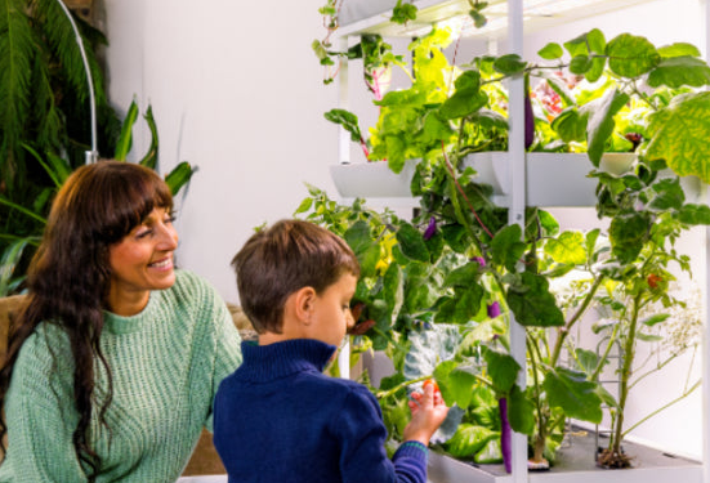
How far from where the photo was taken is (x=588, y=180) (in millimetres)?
1370

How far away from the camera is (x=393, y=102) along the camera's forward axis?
149cm

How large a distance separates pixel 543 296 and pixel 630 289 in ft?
0.68

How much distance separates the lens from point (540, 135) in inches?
56.8

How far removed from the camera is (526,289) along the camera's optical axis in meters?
1.27

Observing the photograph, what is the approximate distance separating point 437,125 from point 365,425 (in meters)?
0.44

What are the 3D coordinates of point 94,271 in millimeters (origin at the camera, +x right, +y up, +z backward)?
(-382, -44, -1518)

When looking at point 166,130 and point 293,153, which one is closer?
point 293,153

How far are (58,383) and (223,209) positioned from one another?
2379mm

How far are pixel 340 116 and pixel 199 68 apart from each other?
2604 mm

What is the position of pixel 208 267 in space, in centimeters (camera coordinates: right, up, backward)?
(-58, -10, -405)

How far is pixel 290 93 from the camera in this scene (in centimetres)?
315

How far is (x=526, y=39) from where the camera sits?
7.09 feet

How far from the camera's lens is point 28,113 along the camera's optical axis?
5496 millimetres

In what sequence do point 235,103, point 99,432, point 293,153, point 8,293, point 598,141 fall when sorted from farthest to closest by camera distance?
point 8,293 → point 235,103 → point 293,153 → point 99,432 → point 598,141

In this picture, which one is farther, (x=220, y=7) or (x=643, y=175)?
(x=220, y=7)

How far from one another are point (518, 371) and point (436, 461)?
0.90ft

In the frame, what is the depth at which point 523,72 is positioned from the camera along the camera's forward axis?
4.36ft

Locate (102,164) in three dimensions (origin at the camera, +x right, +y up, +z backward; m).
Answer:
(-0.38, 0.12, -1.56)

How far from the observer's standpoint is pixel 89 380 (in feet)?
4.88

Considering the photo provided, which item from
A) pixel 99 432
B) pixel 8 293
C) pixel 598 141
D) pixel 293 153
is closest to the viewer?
pixel 598 141

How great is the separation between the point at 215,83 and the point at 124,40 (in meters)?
1.83

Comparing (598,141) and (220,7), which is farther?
(220,7)
